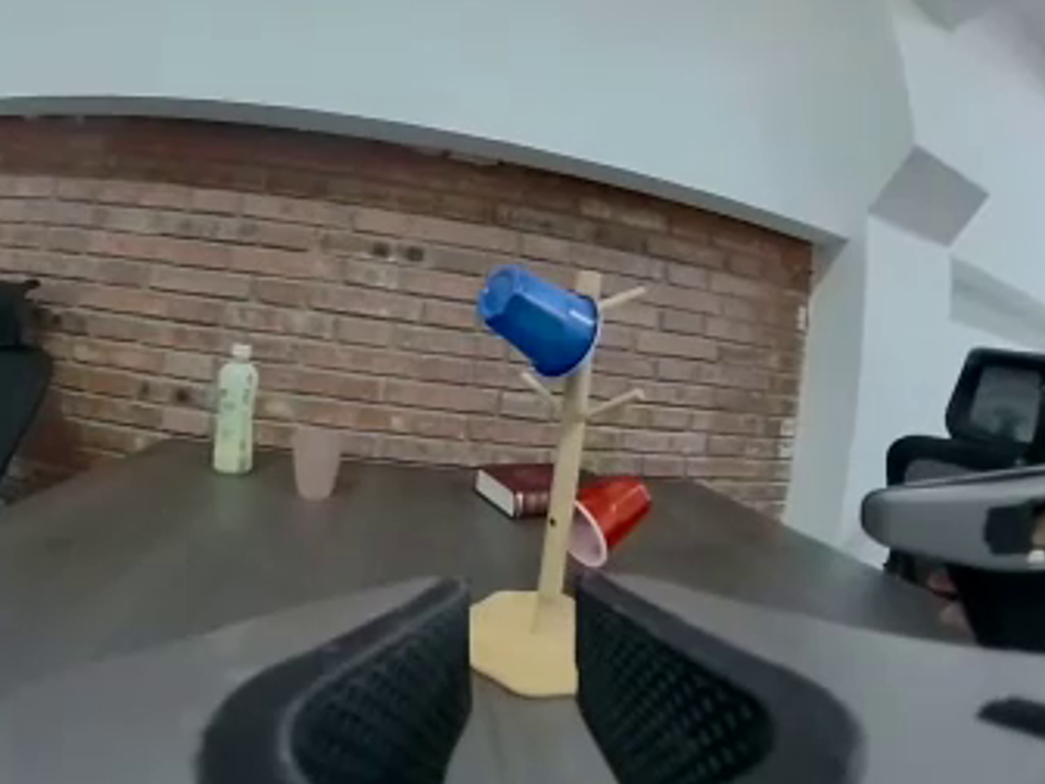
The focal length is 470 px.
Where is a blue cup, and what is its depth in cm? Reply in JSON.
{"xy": [555, 325], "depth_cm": 33.7}
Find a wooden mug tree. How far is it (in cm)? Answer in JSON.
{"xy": [520, 636], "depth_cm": 37.8}
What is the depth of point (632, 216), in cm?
108.0
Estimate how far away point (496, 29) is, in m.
0.867
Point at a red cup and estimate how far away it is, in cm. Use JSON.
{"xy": [611, 508], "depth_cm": 40.5}
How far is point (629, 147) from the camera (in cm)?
93.0
